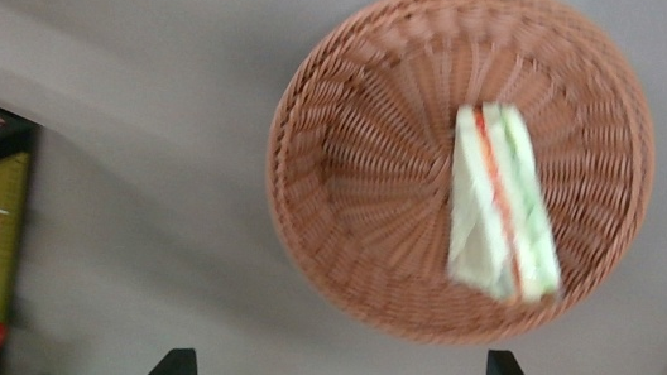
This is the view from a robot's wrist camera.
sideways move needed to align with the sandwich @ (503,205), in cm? 9.8 cm to the right or so.
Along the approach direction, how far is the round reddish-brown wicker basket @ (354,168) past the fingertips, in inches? 10.5 in more.
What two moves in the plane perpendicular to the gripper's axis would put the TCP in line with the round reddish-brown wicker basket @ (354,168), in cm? Move 1.0 cm to the left and 3.5 cm up.
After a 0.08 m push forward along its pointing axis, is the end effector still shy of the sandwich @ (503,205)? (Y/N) Y
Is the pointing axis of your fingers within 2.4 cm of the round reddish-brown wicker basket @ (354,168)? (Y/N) N
